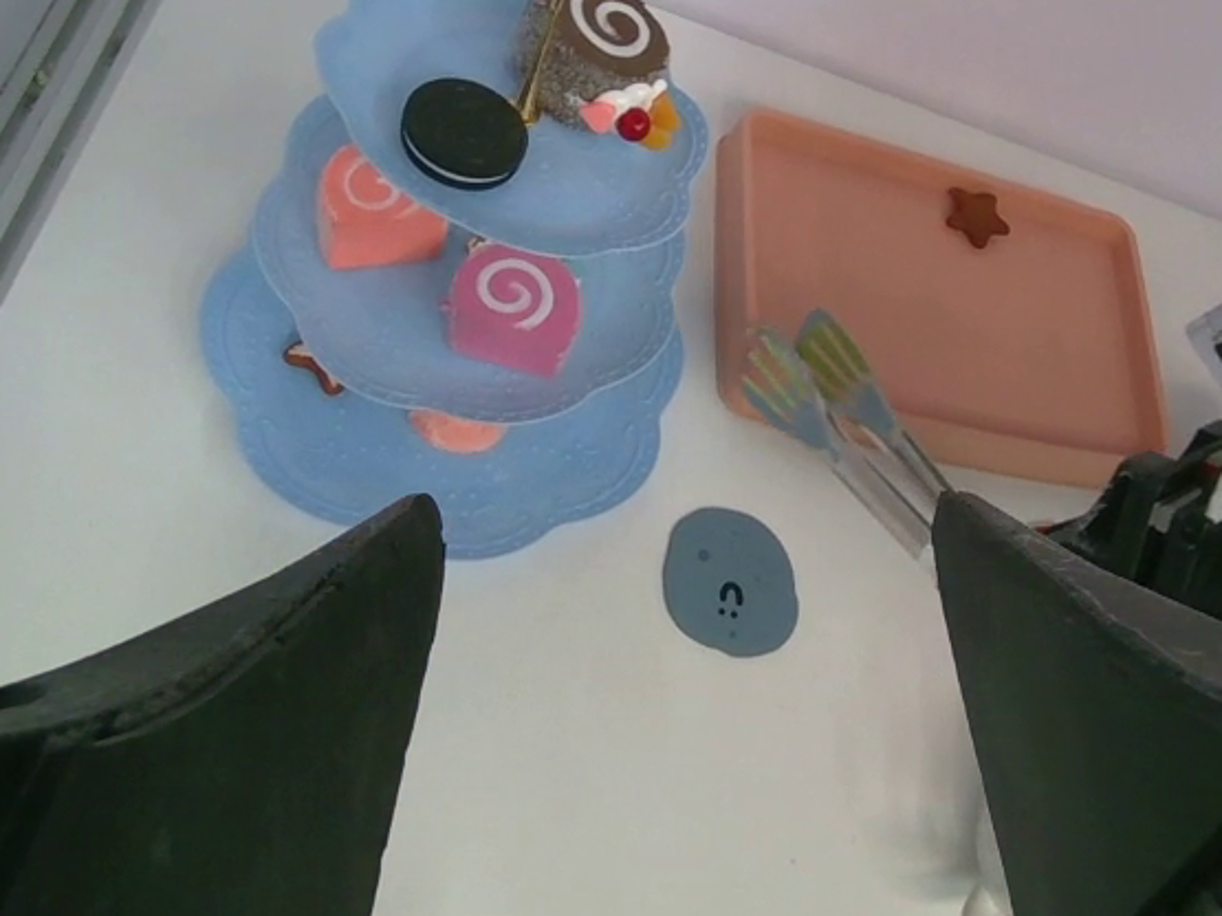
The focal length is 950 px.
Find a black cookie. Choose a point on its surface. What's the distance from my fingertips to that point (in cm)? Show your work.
Where the fingertips would meet: pixel (688, 515), depth: about 14.9 cm
Black cookie: pixel (467, 133), depth: about 34.8 cm
Forward = object depth - fingertip depth = 34.8 - 14.9 = 19.9 cm
Right of the fingertips: about -8.3 cm
Down from the fingertips: about -11.7 cm
Total distance = sqrt(forward^2 + right^2 + down^2) = sqrt(19.9^2 + (-8.3)^2 + (-11.7)^2) = 24.5 cm
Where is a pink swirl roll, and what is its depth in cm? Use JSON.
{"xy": [516, 307], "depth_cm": 41.7}
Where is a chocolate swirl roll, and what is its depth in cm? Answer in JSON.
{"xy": [597, 38], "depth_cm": 36.8}
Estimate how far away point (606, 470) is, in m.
0.539
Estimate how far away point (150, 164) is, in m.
0.530
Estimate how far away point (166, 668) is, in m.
0.081
